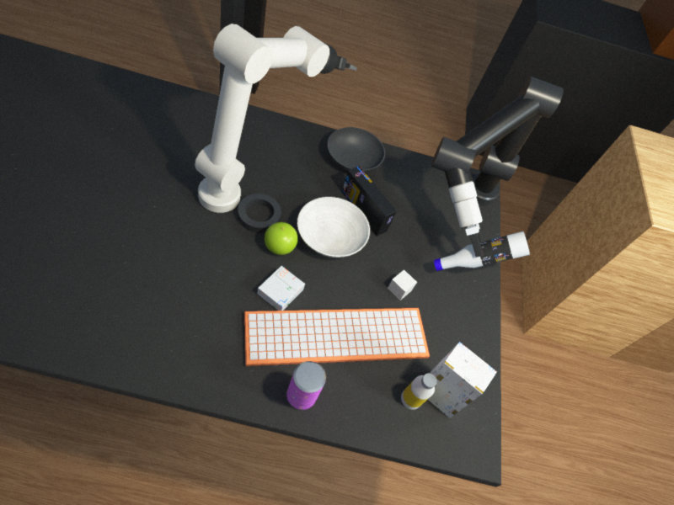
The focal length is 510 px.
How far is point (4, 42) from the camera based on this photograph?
1.544 meters

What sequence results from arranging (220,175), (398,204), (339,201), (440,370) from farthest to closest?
(398,204)
(339,201)
(220,175)
(440,370)

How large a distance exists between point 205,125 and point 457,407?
1.044m

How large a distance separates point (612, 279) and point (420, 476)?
40.37 inches

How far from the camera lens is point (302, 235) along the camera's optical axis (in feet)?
4.359

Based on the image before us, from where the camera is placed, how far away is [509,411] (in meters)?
2.123

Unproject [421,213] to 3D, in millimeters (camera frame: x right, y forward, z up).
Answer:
(247, 1499, 114)

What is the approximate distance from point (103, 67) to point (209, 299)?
86.5 cm

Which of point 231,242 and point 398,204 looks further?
point 398,204

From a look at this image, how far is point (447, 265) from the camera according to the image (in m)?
1.328

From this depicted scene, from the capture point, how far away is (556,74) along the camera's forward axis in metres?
2.483

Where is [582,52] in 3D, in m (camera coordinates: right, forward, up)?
(1.133, 2.373, 0.923)

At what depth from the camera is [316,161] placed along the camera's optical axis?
1.530 m

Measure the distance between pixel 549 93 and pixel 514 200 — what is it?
1608 millimetres

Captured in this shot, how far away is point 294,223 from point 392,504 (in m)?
1.121

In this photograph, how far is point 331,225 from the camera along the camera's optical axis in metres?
1.404

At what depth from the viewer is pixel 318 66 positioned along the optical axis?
126.5 cm

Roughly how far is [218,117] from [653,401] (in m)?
2.239

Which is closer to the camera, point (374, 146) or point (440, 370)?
point (440, 370)

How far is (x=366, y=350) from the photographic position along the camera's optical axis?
120.3cm

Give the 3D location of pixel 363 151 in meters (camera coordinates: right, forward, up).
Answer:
(0.082, 1.585, 0.313)

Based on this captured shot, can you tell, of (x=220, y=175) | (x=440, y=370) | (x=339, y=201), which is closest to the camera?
(x=440, y=370)

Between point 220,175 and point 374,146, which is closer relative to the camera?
point 220,175
